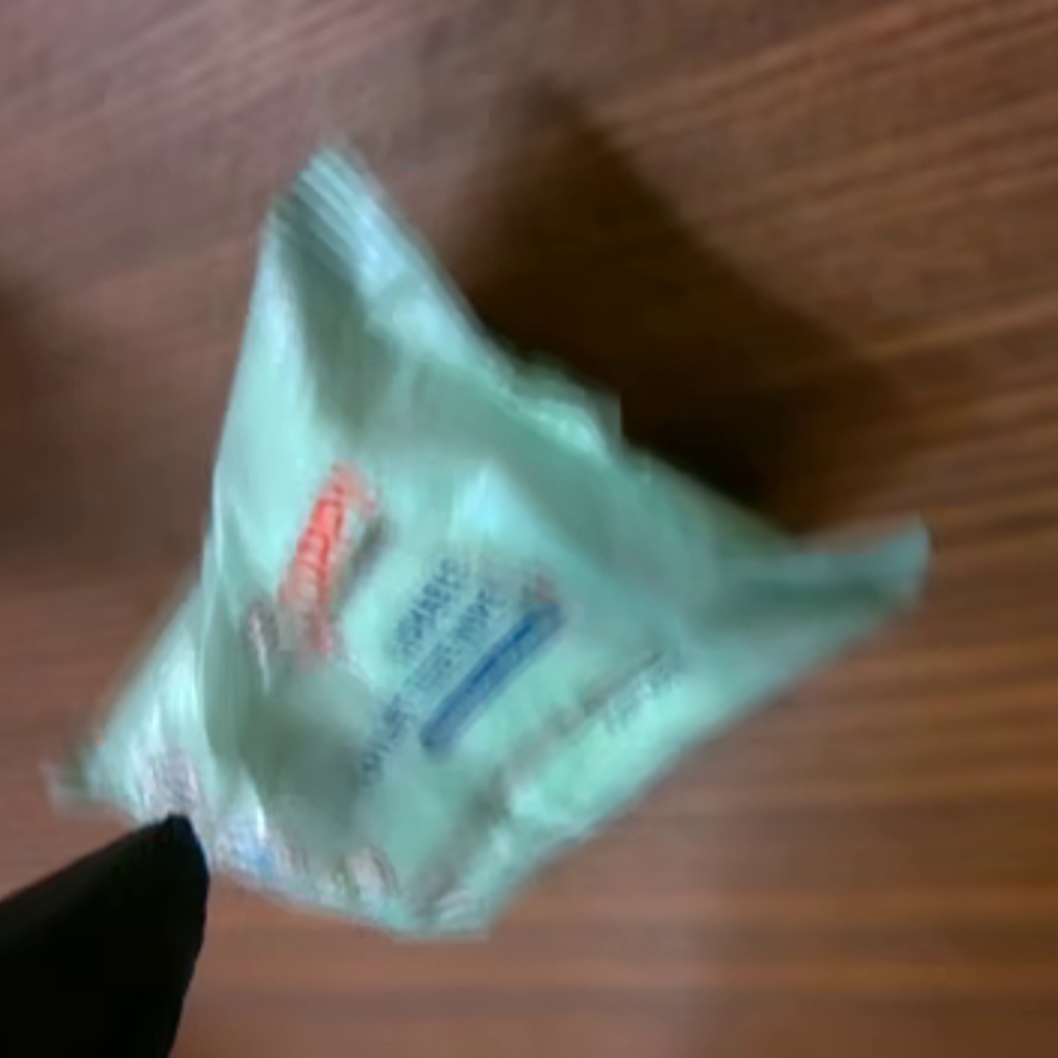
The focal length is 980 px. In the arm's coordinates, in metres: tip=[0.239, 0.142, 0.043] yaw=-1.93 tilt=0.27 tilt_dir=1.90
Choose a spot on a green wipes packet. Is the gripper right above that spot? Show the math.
Green wipes packet: at (490, 612)
Spot straight below the gripper: (716, 690)
Gap right in the image ≈ -0.026 m
Gap up in the image ≈ 0.009 m
Image right, in the arm's axes = (cos(yaw), sin(yaw)) = (cos(-1.93), sin(-1.93)) = (-0.352, -0.936)
Image up, in the arm's axes = (-sin(yaw), cos(yaw)) = (0.936, -0.352)
Move = gap right × image right + gap up × image up = -0.026 × (-0.352, -0.936) + 0.009 × (0.936, -0.352) = (0.018, 0.021) m
Goal = tip + move = (0.239, 0.142) + (0.018, 0.021) = (0.257, 0.163) m
Distance to move = √(0.018² + 0.021²) = 0.028 m
Lined up (within 0.02 m)? 0.028 ≥ 0.02, so no
